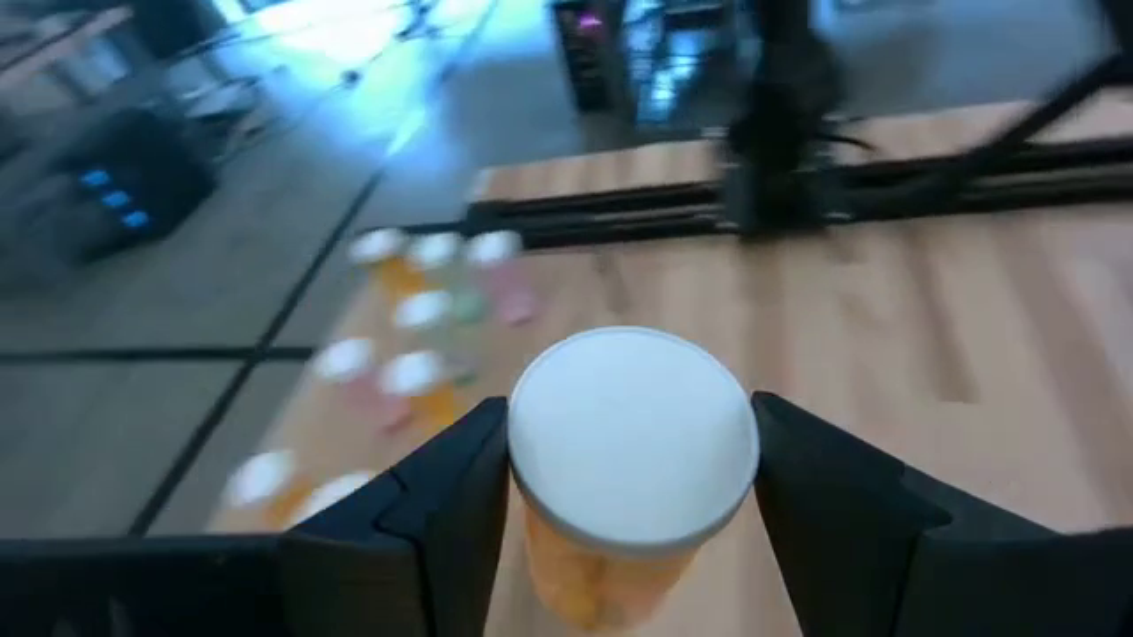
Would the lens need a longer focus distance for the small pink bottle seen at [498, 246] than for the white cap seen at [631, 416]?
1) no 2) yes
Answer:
2
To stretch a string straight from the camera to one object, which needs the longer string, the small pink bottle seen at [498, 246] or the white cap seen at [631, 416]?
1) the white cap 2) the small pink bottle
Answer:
2
